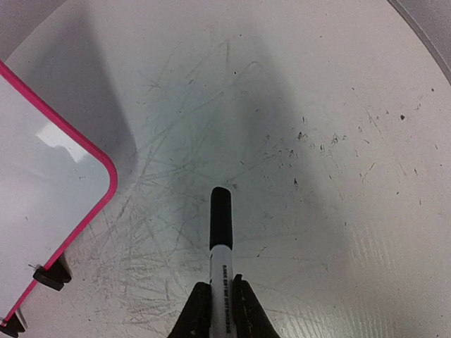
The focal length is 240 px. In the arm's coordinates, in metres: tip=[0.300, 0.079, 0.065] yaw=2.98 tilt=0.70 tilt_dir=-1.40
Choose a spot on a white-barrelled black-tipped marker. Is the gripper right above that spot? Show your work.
White-barrelled black-tipped marker: at (223, 327)
Spot straight below the gripper: (225, 291)
Gap right in the image ≈ 0.004 m
Gap up in the image ≈ -0.007 m
Image right, in the arm's axes = (cos(yaw), sin(yaw)) = (cos(2.98), sin(2.98)) = (-0.987, 0.161)
Image up, in the arm's axes = (-sin(yaw), cos(yaw)) = (-0.161, -0.987)
Move = gap right × image right + gap up × image up = 0.004 × (-0.987, 0.161) + (-0.007) × (-0.161, -0.987) = (-0.003, 0.008) m
Target = tip + move = (0.300, 0.079) + (-0.003, 0.008) = (0.297, 0.087) m
Length of the move = √((-0.003)² + 0.008²) = 0.009 m
Lined up (within 0.02 m)? 0.009 < 0.02, so yes
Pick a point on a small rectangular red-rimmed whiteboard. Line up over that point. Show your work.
Small rectangular red-rimmed whiteboard: at (58, 179)
Spot straight below the gripper: (225, 291)
Gap right in the image ≈ -0.126 m
Gap up in the image ≈ 0.054 m
Image right, in the arm's axes = (cos(yaw), sin(yaw)) = (cos(2.98), sin(2.98)) = (-0.987, 0.161)
Image up, in the arm's axes = (-sin(yaw), cos(yaw)) = (-0.161, -0.987)
Move = gap right × image right + gap up × image up = -0.126 × (-0.987, 0.161) + 0.054 × (-0.161, -0.987) = (0.116, -0.074) m
Target = tip + move = (0.300, 0.079) + (0.116, -0.074) = (0.416, 0.005) m
Length of the move = √(0.116² + (-0.074)²) = 0.138 m
Lined up to begin with (within 0.02 m)? 0.138 ≥ 0.02, so no
